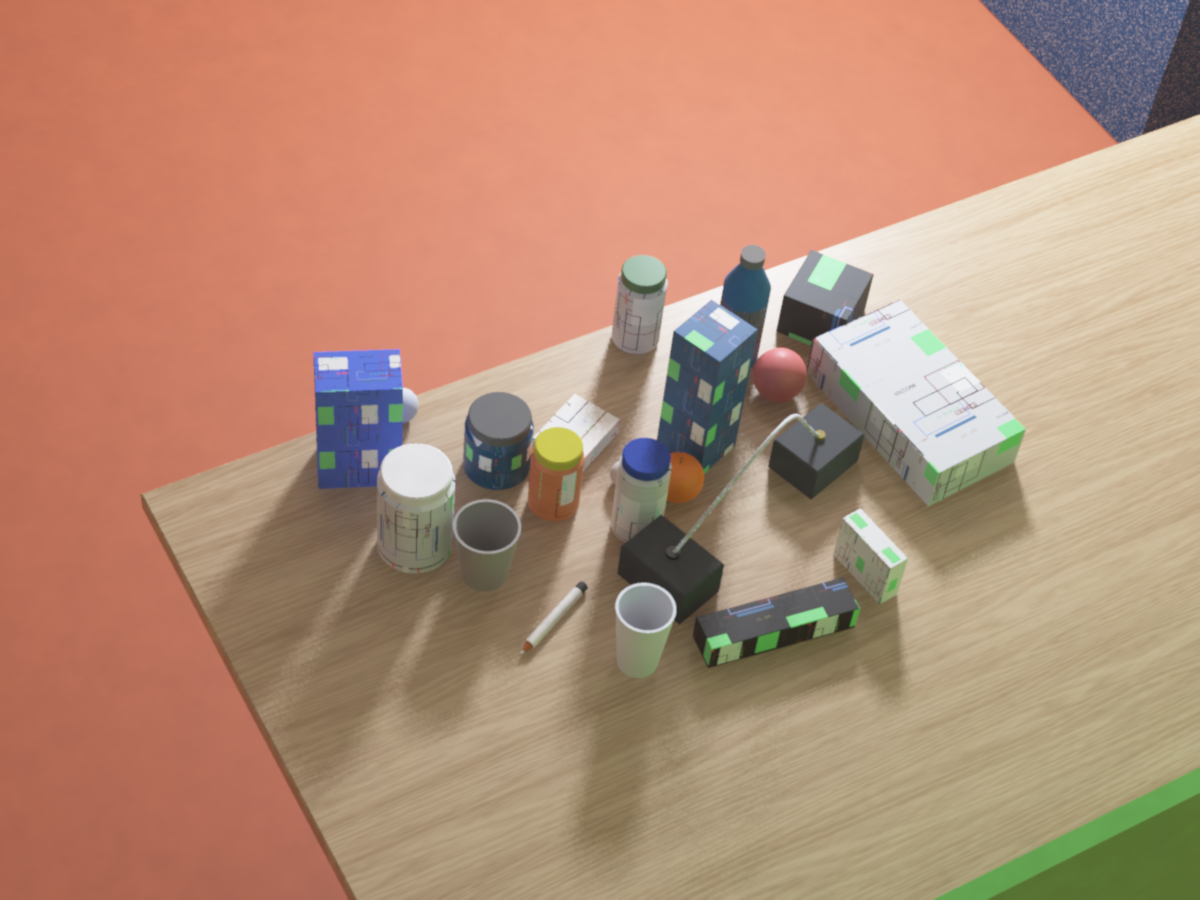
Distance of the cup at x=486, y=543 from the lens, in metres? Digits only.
2.54
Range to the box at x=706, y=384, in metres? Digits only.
2.54
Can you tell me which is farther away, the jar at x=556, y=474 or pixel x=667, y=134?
pixel x=667, y=134
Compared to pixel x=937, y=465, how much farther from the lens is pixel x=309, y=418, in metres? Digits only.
0.89
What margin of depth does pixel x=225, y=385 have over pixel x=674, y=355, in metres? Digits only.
0.99
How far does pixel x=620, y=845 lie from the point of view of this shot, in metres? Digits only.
2.33
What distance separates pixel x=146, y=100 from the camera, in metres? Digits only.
3.95
